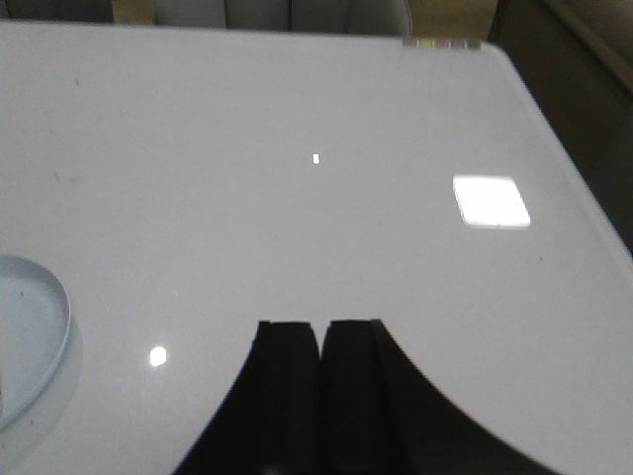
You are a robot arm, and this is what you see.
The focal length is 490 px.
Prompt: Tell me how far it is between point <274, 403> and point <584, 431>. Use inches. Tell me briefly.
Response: The estimated distance from point <584, 431> to point <274, 403> is 15 in.

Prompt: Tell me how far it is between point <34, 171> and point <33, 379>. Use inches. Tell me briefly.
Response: The estimated distance from point <33, 379> to point <34, 171> is 11 in.

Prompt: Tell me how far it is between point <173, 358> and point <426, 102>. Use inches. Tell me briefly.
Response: The estimated distance from point <426, 102> to point <173, 358> is 21 in.

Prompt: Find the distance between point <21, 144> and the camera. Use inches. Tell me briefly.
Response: The range from the camera to point <21, 144> is 24 in.

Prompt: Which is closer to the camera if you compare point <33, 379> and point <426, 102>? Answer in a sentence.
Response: Of point <33, 379> and point <426, 102>, the one in front from the camera's view is point <33, 379>.

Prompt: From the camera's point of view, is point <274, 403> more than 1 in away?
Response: yes

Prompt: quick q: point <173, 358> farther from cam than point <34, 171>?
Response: no

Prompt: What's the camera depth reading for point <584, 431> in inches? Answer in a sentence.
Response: The distance from the camera to point <584, 431> comes out to 15 in.

